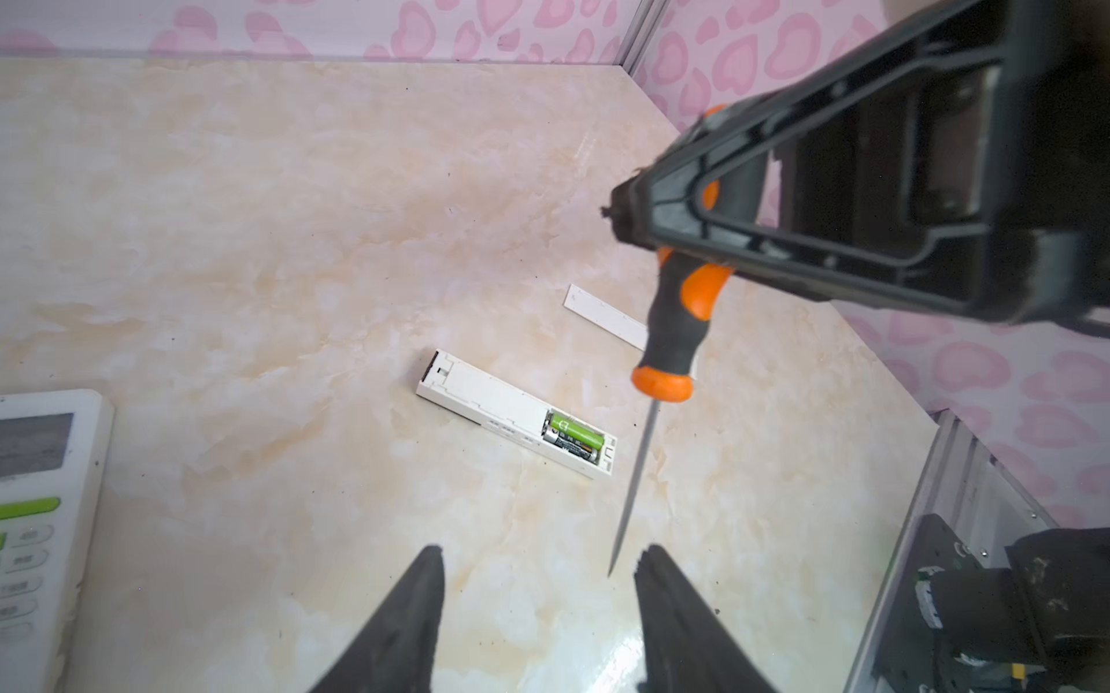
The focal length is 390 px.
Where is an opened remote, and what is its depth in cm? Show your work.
Location: (480, 393)
Edges: (425, 370), (615, 463)
Span in the image = sqrt((615 - 425)^2 + (463 - 370)^2) = 212 px
Real span: about 15.1 cm
Depth = focal length * real span / span in the image = 390 * 15.1 / 212 = 27.8 cm
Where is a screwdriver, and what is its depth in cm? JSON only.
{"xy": [672, 327], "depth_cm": 11.6}
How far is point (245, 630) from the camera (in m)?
0.19
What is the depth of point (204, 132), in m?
0.32
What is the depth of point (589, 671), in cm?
24.0
